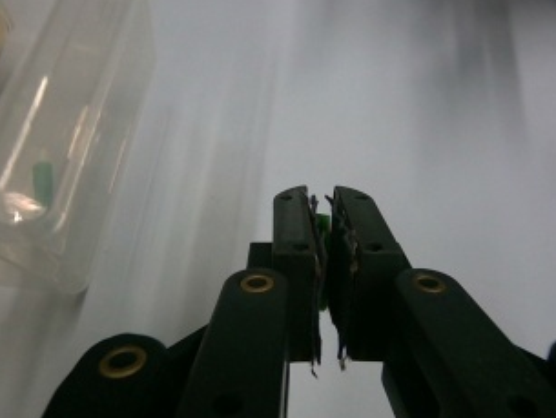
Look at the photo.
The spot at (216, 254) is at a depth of 17.5 centimeters.
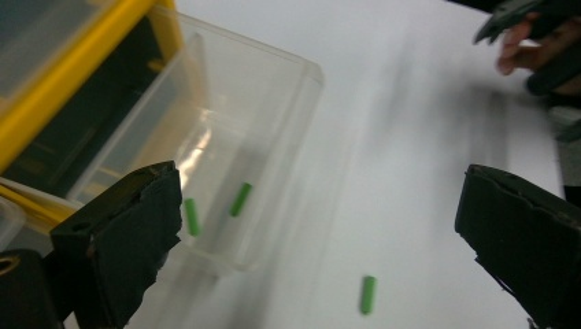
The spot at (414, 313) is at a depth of 20.9 centimeters.
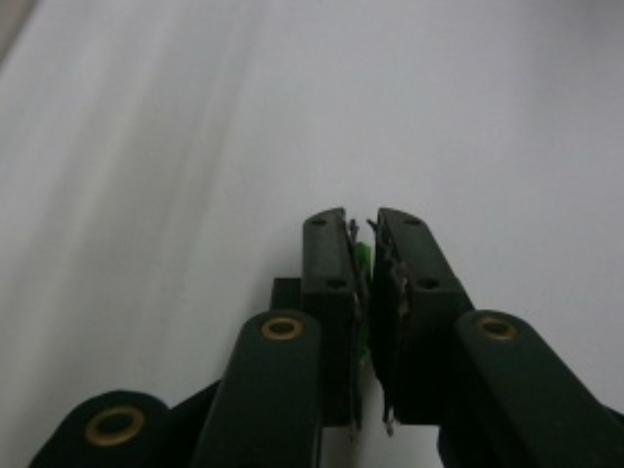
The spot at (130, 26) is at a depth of 14.7 centimeters.
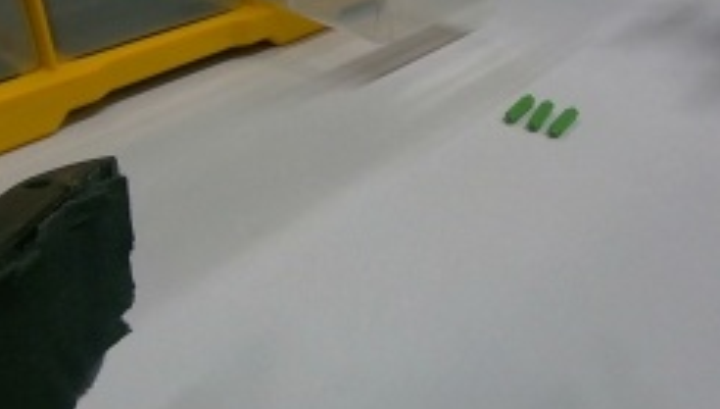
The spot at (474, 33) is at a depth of 40.9 centimeters.
